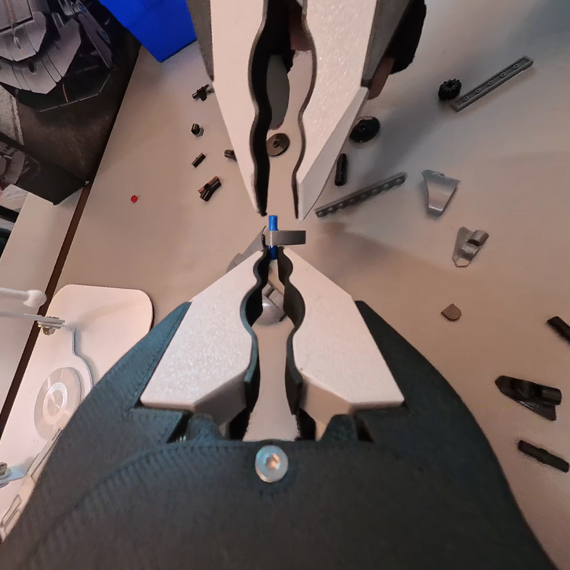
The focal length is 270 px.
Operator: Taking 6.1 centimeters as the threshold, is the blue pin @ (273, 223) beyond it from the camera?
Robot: Yes
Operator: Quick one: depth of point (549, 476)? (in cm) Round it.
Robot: 13 centimeters
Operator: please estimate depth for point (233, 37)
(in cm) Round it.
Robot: 11 centimeters
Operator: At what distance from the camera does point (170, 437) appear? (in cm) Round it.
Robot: 6 centimeters
